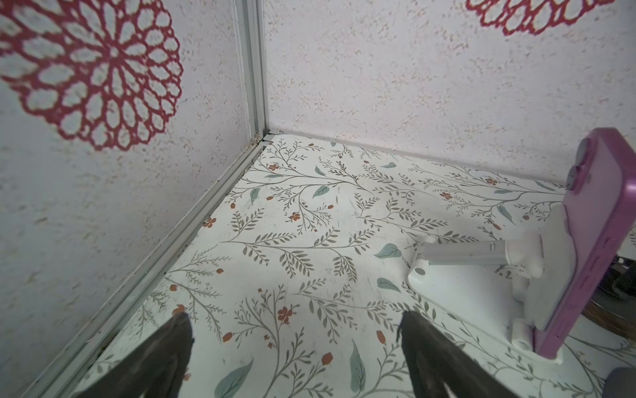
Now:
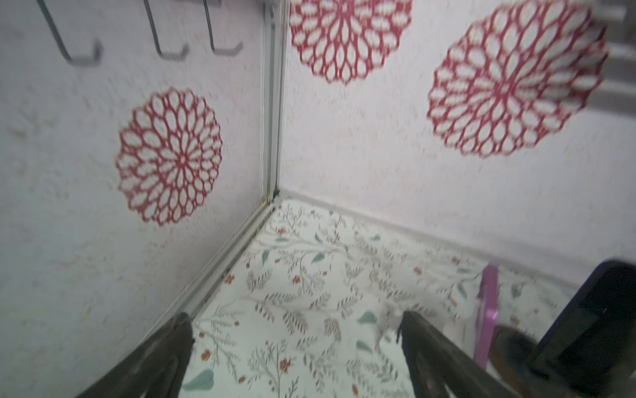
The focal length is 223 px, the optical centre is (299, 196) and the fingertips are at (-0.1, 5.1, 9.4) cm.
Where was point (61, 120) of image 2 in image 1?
out of view
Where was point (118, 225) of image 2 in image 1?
[12, 135]
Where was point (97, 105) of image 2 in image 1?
out of view
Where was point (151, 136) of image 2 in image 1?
out of view
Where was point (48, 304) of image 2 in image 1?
out of view
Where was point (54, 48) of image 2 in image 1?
out of view
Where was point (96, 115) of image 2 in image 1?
out of view
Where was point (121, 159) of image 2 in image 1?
out of view
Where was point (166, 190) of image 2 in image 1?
[94, 95]
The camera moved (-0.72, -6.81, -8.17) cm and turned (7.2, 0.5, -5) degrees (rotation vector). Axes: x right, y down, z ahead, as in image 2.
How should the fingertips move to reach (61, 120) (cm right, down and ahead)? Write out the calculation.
Same point in image 1: out of view, so can't triangulate
Depth ≈ 17.5 cm
Right of the camera ≈ -18.7 cm
Down from the camera ≈ -5.7 cm
From the fingertips = (right, down, depth) − fingertips = (-18.7, -5.7, 17.5) − (-0.1, 5.1, 9.4) = (-18.6, -10.8, 8.1) cm
Between the fingers? no
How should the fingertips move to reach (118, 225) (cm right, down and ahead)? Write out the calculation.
Same point in image 1: (12, 135)
Lens distortion: small
Corrected for the turn = (12, 135) rotated by (-7.2, -0.5, 5) degrees = (21, 140)
Parallax in x = 21 − 118 = -97 px
Pixels from centre = 21 − 299 = -278 px
Depth = (focal length × move right − pixels from centre × move ahead) / parallax = (223 × (-0.72) − (-278) × (-8.17)) / (-97) = (-160.56 − 2271.26) / (-97) = -2431.82 / (-97) = 25.1 cm
Right of the camera ≈ -20.3 cm
Down from the camera ≈ 3.0 cm
From the fingertips = (right, down, depth) − fingertips = (-20.3, 3.0, 25.1) − (-0.1, 5.1, 9.4) = (-20.2, -2.1, 15.7) cm
Between the fingers? no
